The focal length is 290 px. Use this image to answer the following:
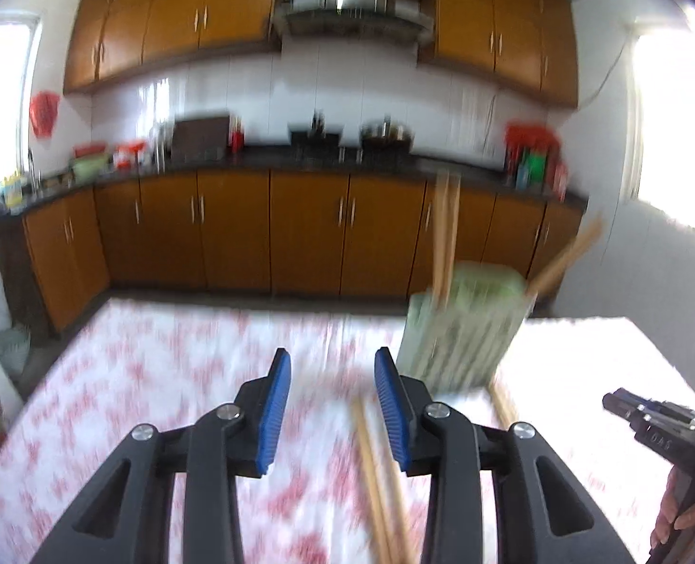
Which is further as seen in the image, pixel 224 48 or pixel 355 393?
pixel 224 48

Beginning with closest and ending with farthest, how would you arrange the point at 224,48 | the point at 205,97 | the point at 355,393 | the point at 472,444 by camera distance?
the point at 472,444 < the point at 355,393 < the point at 224,48 < the point at 205,97

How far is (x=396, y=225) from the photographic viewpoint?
1453 mm

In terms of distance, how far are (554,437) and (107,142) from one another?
2852 mm

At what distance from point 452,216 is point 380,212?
1.282m

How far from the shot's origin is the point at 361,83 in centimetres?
158.5

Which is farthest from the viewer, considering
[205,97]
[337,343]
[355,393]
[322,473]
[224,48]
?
[205,97]

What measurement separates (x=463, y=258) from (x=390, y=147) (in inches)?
29.13

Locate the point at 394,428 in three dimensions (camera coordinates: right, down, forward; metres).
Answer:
(0.015, 0.044, 0.080)

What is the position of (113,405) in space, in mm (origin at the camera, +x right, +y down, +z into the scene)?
(-275, 147, 240)

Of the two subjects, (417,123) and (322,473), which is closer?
(322,473)

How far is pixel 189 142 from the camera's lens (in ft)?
5.220

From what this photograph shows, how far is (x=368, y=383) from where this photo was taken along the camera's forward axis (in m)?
0.347

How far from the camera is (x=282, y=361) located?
107mm

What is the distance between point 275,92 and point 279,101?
6.9cm

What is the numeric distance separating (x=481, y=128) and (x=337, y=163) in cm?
120.8

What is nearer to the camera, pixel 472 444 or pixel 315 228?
pixel 472 444

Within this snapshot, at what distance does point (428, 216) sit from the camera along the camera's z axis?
4.712 feet

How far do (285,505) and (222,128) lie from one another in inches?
78.22

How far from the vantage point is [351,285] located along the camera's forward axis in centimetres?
160.1

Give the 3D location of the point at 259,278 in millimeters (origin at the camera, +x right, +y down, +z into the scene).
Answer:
(-476, -22, 1547)

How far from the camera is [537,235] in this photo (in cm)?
150.5

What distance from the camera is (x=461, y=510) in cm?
4.3
